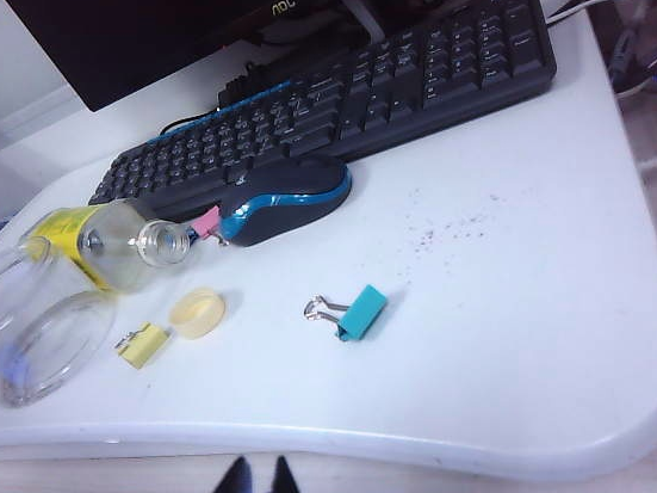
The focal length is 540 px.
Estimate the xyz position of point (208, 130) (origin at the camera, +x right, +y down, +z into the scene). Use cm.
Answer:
(-11.3, -10.9, 51.0)

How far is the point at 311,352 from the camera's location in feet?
0.851

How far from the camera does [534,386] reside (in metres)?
0.193

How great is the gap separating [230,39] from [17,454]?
38.4cm

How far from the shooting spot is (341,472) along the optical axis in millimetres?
267

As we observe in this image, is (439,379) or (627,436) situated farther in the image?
(439,379)

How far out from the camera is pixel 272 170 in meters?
0.361

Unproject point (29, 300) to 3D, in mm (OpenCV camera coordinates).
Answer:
(-186, 33, 334)

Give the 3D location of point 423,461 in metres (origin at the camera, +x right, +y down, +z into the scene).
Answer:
(0.035, 0.079, 0.201)

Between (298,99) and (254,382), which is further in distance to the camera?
(298,99)

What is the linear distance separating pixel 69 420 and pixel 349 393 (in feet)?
0.606

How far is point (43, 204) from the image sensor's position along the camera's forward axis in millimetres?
733

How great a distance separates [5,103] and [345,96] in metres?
0.596

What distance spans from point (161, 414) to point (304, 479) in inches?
3.16

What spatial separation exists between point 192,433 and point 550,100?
0.905 feet

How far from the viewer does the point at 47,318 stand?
344 mm

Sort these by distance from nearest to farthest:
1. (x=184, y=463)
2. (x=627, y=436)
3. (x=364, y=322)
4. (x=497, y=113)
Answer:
(x=627, y=436)
(x=364, y=322)
(x=184, y=463)
(x=497, y=113)

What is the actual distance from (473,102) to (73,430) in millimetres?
310

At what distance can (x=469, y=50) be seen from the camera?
1.239 feet

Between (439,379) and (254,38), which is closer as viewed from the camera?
(439,379)

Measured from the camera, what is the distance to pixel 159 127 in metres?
0.716

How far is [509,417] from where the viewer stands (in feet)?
0.618

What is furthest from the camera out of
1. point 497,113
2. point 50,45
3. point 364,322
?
point 50,45
